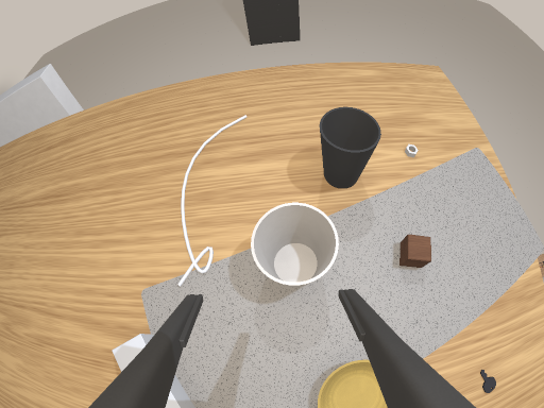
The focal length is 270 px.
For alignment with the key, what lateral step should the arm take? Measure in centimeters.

For the fingers to line up with the key, the hand should shift 29.8cm right.

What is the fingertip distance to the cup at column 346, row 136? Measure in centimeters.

The distance separating the cup at column 346, row 136 from the fingertips is 29.1cm.

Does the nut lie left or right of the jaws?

Relative to my fingers, the nut is on my right.

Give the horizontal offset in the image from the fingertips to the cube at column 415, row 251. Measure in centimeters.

Centering the tool tip on the cube at column 415, row 251 calls for a sideways translation of 18.4cm right.

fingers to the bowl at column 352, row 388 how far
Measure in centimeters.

Measured from the fingertips, the bowl is 22.7cm away.

